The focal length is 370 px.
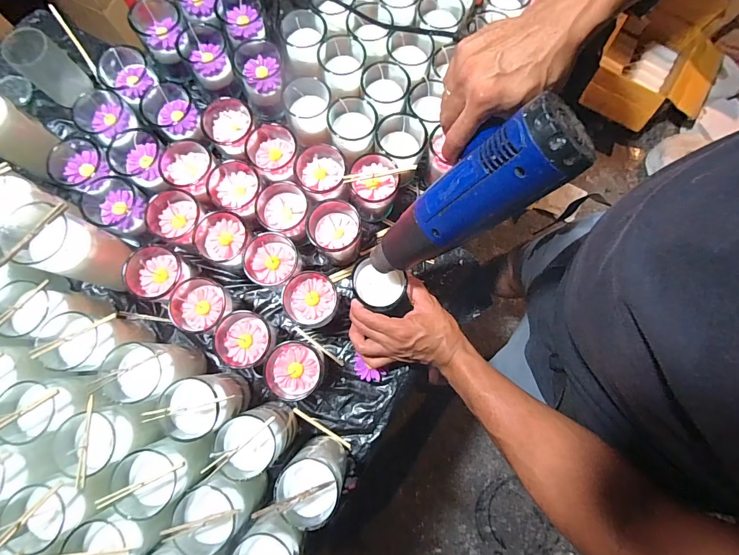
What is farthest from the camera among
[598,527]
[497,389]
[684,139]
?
[684,139]

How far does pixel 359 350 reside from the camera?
478 millimetres

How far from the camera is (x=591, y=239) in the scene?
1.150 feet

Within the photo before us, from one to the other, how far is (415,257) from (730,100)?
1.704 metres

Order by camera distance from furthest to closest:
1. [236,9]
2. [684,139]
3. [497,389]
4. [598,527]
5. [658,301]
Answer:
[684,139], [236,9], [497,389], [598,527], [658,301]

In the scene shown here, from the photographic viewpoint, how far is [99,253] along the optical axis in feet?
1.468

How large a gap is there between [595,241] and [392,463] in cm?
101.0

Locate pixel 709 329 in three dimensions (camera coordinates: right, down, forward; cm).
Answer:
(21.0, 3.2, 22.9)

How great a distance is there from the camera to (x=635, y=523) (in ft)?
0.930

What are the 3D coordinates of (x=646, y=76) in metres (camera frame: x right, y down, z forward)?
(1.057, -0.767, 1.404)

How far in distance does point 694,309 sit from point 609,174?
1.387 metres

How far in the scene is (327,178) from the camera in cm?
50.9

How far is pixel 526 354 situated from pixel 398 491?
0.841 metres

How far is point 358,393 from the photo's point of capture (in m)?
0.521

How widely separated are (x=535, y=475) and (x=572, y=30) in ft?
1.268

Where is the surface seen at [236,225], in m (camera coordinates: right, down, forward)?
(-0.181, -0.071, 0.494)

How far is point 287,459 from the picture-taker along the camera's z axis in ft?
1.621

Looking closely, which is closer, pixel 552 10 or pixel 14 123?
pixel 552 10

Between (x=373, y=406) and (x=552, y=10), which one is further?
(x=373, y=406)

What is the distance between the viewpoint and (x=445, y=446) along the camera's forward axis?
116.6 cm

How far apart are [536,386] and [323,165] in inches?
16.11

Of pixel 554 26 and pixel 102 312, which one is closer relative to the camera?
pixel 554 26

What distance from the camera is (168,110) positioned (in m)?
0.534
